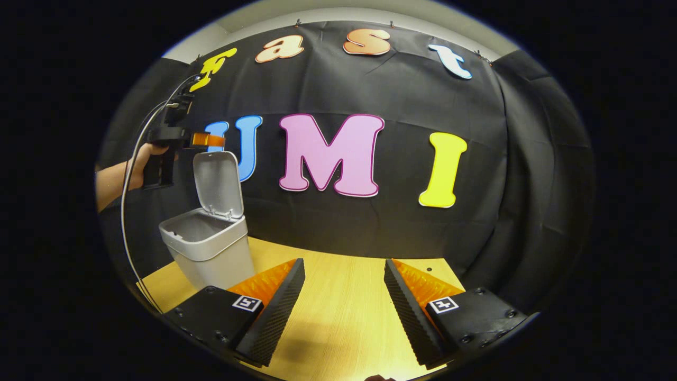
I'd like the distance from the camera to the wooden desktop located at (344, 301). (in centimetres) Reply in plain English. From the viewpoint of this photo, the wooden desktop located at (344, 301) is 42.6 centimetres away.
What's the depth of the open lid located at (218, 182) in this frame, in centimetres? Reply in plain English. From the lens, the open lid located at (218, 182) is about 35.9 centimetres away.
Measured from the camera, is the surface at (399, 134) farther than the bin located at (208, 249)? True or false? True
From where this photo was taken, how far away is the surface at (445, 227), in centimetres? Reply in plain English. Looking through the camera, the surface at (445, 227) is about 59.0 centimetres away.
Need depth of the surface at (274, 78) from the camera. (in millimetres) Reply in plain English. Along the camera's viewing axis, the surface at (274, 78) is 457 millimetres out.
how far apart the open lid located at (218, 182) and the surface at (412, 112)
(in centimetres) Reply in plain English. The distance separating the open lid located at (218, 182) and the surface at (412, 112) is roughly 63.6 centimetres.
